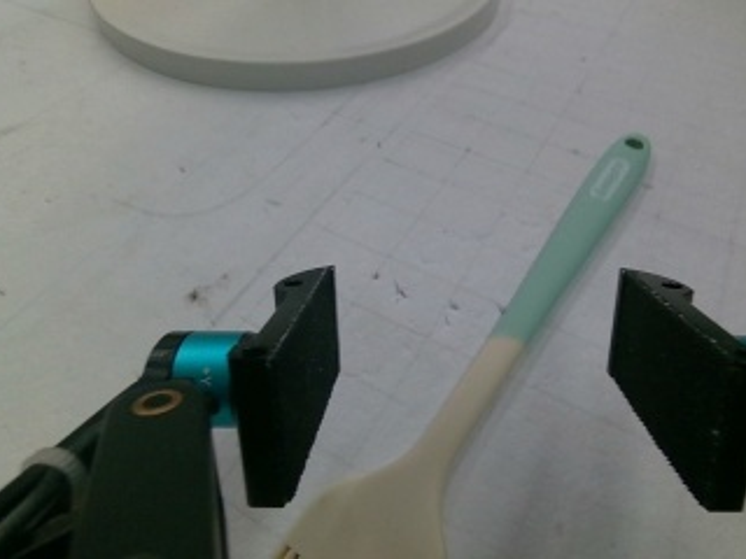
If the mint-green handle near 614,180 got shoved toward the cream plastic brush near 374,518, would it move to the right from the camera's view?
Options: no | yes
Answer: no
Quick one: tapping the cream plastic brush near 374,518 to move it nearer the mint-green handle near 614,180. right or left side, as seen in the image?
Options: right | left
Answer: left
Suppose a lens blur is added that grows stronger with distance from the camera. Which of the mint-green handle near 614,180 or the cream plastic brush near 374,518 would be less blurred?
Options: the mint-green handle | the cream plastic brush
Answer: the cream plastic brush
